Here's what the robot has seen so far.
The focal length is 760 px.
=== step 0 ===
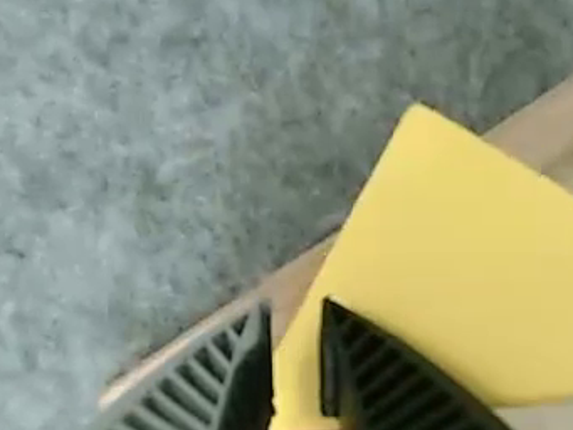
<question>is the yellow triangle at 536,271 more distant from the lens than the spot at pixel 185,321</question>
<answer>no</answer>
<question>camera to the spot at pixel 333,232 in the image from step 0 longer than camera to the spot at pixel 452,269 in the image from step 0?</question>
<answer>yes</answer>
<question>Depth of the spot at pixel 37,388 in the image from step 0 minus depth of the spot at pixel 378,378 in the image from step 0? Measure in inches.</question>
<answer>I'd say 1.7 inches.</answer>
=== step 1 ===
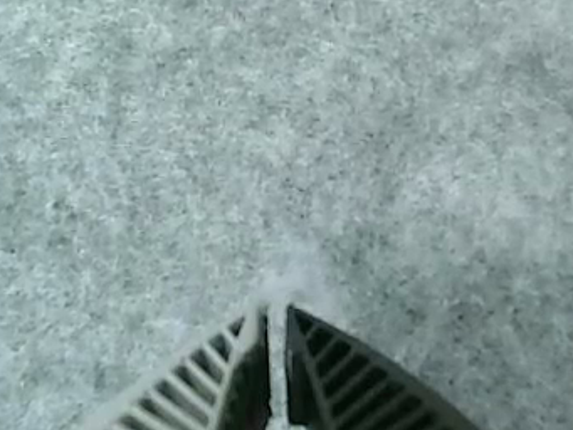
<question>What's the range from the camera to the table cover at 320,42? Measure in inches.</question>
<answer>Roughly 7.3 inches from the viewpoint.</answer>
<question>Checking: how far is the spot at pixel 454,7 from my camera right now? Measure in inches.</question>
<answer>It's roughly 7.2 inches from the lens.</answer>
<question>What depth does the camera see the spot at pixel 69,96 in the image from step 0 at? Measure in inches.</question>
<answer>That's 5.7 inches.</answer>
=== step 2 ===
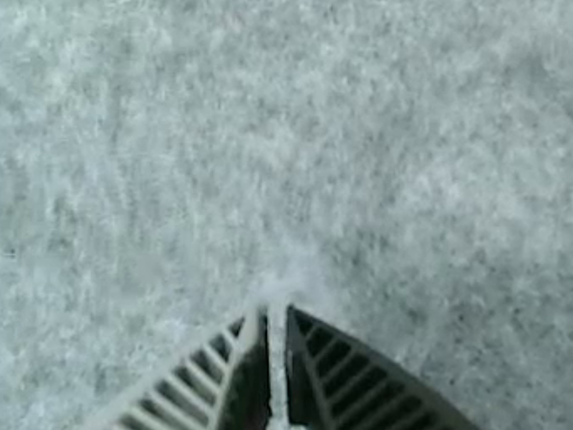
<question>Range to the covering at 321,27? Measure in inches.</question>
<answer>Its depth is about 7.4 inches.</answer>
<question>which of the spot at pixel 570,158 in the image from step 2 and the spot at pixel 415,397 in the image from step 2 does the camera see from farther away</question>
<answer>The spot at pixel 570,158 in the image from step 2 is deeper.</answer>
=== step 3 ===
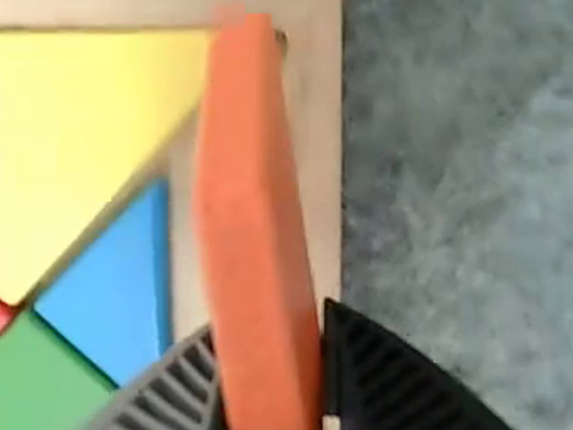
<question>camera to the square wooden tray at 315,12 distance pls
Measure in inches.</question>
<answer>Looks like 5.3 inches.</answer>
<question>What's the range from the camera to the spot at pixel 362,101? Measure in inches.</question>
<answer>5.7 inches.</answer>
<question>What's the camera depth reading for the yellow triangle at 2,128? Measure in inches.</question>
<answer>It's roughly 5.5 inches from the lens.</answer>
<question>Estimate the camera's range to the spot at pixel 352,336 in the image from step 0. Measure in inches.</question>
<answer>I'd estimate 4.6 inches.</answer>
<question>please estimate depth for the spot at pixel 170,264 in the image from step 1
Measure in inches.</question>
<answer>The spot at pixel 170,264 in the image from step 1 sits about 7.0 inches away.</answer>
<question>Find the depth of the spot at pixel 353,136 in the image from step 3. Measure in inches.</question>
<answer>It's about 5.7 inches away.</answer>
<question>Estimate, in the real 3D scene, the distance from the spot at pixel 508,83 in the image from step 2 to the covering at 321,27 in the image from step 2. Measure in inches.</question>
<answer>Just about 1.9 inches.</answer>
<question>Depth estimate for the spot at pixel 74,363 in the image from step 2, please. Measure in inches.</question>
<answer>7.0 inches, roughly.</answer>
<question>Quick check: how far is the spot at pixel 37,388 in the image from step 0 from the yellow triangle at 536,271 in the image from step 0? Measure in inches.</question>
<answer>That's roughly 3.8 inches.</answer>
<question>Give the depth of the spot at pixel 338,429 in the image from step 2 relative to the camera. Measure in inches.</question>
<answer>Approximately 4.0 inches.</answer>
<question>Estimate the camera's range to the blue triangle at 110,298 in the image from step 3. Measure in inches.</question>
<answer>Maybe 5.7 inches.</answer>
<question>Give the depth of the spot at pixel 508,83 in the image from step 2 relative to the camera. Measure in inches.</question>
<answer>I'd estimate 6.9 inches.</answer>
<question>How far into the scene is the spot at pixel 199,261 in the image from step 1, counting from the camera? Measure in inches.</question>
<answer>Close to 7.0 inches.</answer>
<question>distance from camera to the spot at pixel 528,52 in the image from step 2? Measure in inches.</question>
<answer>The spot at pixel 528,52 in the image from step 2 sits about 7.0 inches away.</answer>
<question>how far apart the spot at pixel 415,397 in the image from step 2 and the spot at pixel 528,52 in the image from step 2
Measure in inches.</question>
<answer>Best guess: 4.2 inches.</answer>
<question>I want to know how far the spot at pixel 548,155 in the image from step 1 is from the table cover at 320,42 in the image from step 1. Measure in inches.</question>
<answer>2.4 inches or so.</answer>
